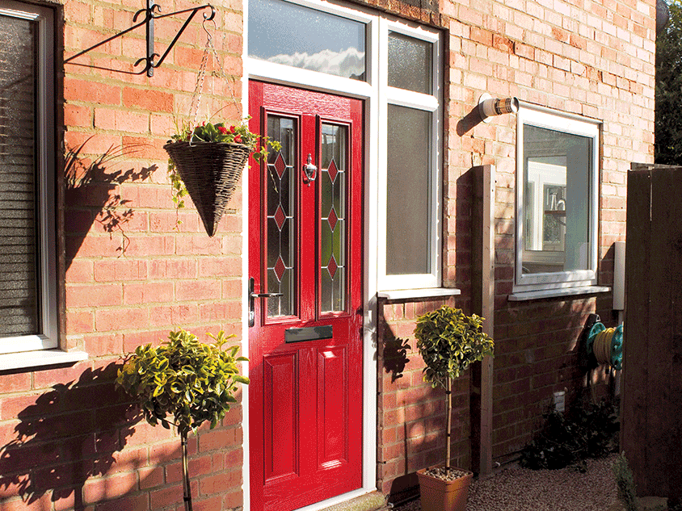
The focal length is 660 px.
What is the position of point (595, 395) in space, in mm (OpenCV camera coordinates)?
(2324, 1287, 5979)

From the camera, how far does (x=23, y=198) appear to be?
2.87 m

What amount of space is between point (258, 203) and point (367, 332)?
110 centimetres

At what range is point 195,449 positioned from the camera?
10.8 feet

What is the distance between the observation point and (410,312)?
14.2ft

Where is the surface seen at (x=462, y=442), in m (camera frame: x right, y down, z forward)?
(0.87, 1.34, 4.70)

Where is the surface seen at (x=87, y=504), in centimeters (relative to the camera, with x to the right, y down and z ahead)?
(-110, 108, 293)

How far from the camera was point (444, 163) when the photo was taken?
4531 millimetres

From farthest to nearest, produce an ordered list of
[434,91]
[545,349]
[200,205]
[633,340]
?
1. [545,349]
2. [434,91]
3. [633,340]
4. [200,205]

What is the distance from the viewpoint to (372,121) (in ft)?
13.5

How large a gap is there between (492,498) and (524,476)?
569mm

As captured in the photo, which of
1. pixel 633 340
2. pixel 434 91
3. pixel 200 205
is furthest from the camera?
pixel 434 91

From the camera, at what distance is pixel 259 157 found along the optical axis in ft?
9.81

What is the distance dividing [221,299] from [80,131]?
1040mm

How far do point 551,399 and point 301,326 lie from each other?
8.99ft

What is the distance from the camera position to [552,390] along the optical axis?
5526 millimetres

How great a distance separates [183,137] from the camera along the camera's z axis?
2816mm

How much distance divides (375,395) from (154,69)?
7.59 ft

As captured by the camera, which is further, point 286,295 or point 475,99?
point 475,99

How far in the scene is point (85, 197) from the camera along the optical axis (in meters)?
2.90

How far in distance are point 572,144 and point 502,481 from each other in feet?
9.62

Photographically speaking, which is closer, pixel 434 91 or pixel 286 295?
pixel 286 295

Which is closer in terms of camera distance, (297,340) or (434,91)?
(297,340)
